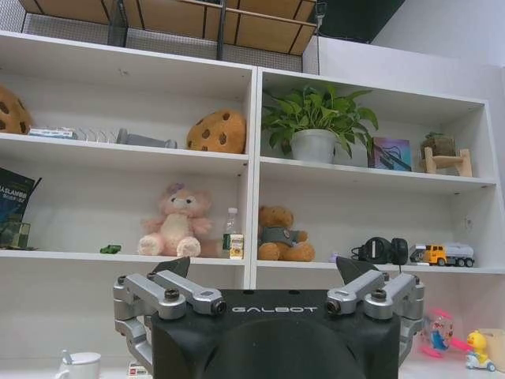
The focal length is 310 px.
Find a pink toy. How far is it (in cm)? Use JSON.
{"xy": [172, 232], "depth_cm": 103.9}
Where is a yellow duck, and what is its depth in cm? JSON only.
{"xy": [476, 339], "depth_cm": 107.9}
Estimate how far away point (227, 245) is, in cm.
105.9
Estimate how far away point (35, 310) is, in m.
1.04
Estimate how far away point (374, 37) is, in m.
3.15
